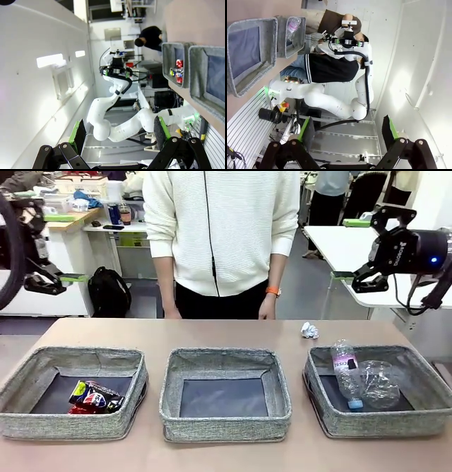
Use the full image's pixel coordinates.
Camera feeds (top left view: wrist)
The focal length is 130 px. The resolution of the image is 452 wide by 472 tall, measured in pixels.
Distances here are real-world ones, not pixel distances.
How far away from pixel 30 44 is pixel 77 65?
225.3 cm

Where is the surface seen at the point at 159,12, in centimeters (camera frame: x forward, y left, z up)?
(295.3, -129.4, 203.6)

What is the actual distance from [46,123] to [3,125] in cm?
99.9

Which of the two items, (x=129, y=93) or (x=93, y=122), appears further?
(x=129, y=93)

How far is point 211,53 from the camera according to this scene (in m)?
0.37

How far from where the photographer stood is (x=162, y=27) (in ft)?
9.71

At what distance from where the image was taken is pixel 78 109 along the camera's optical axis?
374.7cm

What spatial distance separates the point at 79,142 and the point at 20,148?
186.3cm

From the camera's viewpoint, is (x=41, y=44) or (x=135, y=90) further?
(x=135, y=90)

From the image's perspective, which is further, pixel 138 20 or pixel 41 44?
pixel 138 20

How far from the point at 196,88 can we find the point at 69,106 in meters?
3.03

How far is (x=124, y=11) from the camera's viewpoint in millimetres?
5091

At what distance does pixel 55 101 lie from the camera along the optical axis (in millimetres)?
2503

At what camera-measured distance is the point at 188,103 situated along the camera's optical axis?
2.758 feet

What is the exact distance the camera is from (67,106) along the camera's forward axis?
3.02 metres

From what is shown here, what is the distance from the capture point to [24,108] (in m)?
1.57

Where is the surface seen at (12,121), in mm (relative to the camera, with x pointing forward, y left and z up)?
(1277, 1291, -442)
